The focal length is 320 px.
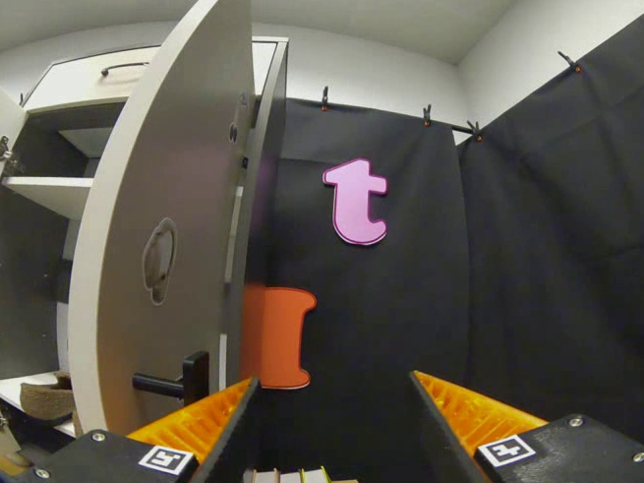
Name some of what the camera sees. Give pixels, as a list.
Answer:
- shoe (48, 397)

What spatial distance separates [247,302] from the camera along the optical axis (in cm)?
35.5

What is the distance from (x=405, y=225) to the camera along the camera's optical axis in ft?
2.80

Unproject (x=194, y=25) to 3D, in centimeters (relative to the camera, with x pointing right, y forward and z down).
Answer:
(-8.2, 13.9, -15.2)

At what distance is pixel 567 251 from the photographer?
56.0 centimetres

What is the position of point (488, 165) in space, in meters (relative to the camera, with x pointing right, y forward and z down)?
(0.534, 0.877, -0.271)

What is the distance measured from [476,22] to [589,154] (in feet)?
4.96

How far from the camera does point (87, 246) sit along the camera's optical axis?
10.2cm

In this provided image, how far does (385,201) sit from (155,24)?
203.0 centimetres

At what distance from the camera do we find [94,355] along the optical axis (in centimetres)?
9.2

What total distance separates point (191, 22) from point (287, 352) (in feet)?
2.52

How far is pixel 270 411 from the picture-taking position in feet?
2.25

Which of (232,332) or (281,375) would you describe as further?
(281,375)

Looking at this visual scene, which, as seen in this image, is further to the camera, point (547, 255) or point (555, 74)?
point (555, 74)

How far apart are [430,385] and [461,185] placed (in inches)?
37.41

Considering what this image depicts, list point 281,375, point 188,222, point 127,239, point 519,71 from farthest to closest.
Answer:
point 519,71 → point 281,375 → point 188,222 → point 127,239

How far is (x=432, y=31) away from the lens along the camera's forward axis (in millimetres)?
1447

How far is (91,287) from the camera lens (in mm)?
99
